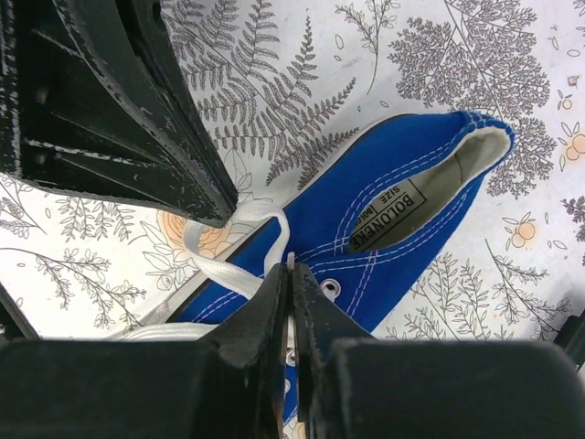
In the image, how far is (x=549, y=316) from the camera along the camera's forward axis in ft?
0.762

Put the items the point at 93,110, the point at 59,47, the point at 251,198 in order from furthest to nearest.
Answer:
1. the point at 251,198
2. the point at 93,110
3. the point at 59,47

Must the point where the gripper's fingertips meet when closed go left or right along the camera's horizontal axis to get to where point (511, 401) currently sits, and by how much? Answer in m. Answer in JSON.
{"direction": "right", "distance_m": 0.018}

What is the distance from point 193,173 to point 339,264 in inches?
2.87

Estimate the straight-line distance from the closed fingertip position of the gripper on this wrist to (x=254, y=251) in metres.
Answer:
0.039

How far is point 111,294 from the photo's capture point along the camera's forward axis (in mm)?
226

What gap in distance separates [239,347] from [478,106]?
21.3cm

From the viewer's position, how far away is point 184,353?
3.4 cm

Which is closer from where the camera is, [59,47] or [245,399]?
[245,399]

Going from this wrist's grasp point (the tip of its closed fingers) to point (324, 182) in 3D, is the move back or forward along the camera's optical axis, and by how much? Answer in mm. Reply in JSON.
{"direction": "forward", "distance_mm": 39}

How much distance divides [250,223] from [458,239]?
0.121m

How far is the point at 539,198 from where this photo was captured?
0.756ft

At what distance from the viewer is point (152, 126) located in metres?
0.130

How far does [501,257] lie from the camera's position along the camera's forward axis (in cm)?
23.1

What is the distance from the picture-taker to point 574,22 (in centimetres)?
22.9

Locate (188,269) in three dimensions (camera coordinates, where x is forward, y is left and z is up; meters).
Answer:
(0.227, 0.060, -0.029)

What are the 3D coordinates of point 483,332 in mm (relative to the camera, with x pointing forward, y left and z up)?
(232, -113, -67)

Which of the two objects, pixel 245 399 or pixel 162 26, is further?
pixel 162 26

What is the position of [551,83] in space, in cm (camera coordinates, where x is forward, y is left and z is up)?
(22.9, -15.1, 7.9)

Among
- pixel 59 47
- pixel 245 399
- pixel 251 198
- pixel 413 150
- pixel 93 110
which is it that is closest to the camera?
pixel 245 399

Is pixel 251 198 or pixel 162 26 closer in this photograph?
pixel 162 26

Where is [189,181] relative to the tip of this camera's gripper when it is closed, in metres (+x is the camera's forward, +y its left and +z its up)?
(0.006, 0.040, 0.035)

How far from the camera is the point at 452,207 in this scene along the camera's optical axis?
163mm

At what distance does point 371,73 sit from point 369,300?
130 mm

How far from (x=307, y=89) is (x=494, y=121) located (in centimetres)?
10.9

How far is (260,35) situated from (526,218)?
18.7cm

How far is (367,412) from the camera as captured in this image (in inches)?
1.22
